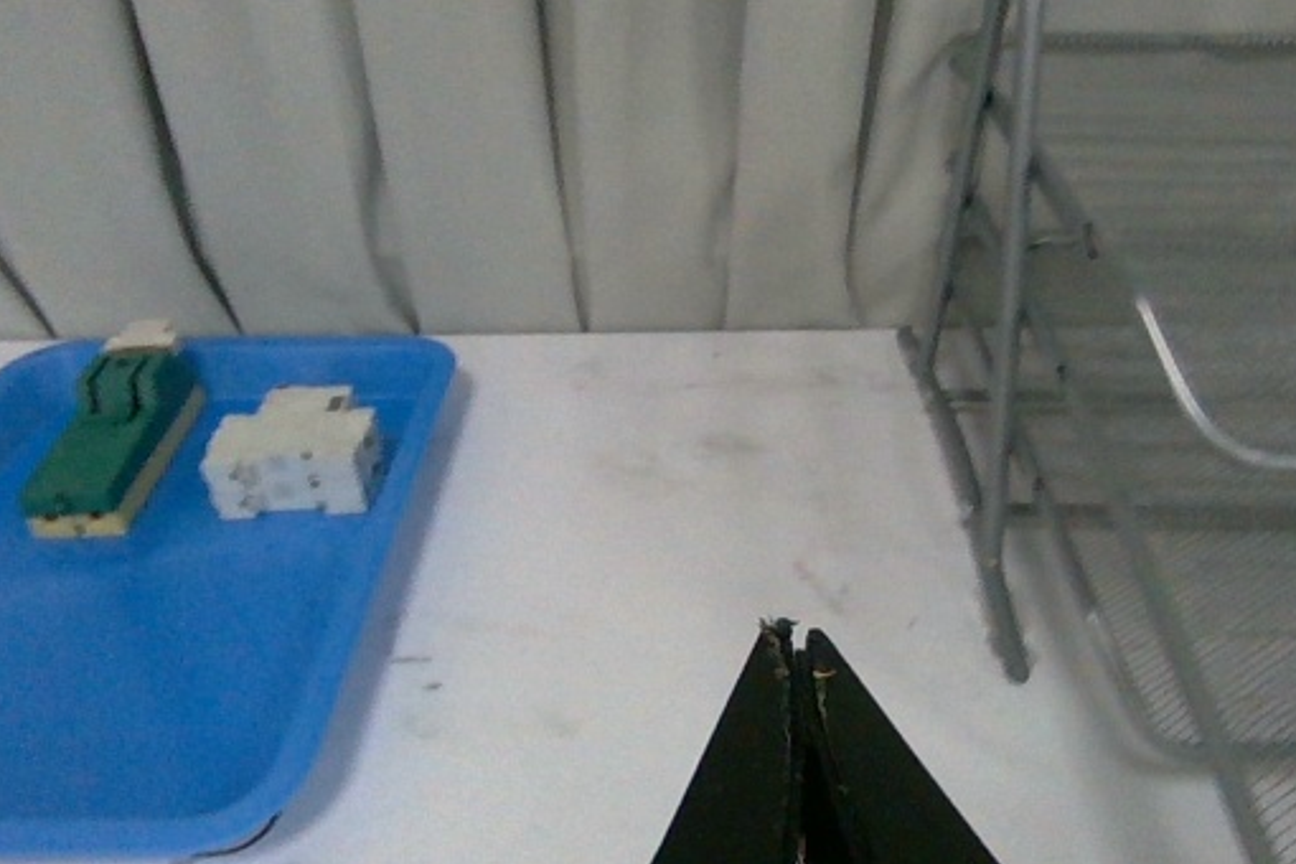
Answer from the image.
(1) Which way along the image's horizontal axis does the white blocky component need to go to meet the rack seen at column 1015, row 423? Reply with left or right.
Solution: right
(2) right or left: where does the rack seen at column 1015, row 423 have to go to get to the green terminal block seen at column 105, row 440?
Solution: left
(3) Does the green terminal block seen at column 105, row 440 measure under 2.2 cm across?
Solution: No.
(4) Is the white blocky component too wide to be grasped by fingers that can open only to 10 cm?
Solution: No.
